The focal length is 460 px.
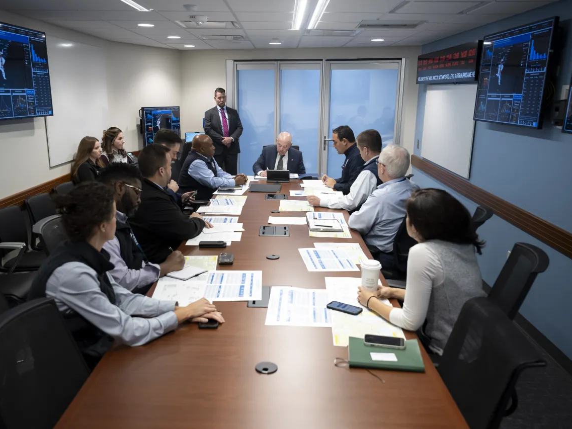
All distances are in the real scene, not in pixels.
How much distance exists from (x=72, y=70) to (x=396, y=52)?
520 cm

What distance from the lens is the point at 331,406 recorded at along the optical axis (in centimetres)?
143

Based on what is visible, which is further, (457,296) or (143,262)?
(143,262)

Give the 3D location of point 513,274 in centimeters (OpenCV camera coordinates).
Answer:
(105, 28, 216)

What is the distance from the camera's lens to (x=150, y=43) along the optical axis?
696 cm

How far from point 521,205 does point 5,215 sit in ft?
14.2

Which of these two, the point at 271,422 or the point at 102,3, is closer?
the point at 271,422

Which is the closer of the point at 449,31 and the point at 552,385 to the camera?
the point at 552,385

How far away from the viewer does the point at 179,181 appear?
198 inches

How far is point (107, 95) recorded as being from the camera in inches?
259

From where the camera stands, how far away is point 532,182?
3.85 m

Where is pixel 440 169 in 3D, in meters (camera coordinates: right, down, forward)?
(2.07, -0.61, 6.21)

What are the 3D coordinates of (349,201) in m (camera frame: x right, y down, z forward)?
(0.55, -0.11, 3.96)

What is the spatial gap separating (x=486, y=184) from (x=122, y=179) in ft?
12.1

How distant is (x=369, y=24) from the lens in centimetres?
530

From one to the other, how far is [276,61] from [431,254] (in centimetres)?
699

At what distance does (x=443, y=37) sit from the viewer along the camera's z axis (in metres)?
6.41

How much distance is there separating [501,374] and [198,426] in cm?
91

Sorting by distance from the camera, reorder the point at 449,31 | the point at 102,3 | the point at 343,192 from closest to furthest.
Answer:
the point at 102,3 → the point at 343,192 → the point at 449,31

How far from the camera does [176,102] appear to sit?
844 cm

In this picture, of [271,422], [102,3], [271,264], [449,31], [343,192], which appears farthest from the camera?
[449,31]

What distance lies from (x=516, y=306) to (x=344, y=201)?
82.0 inches

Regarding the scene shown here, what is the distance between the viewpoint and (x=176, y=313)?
186 centimetres
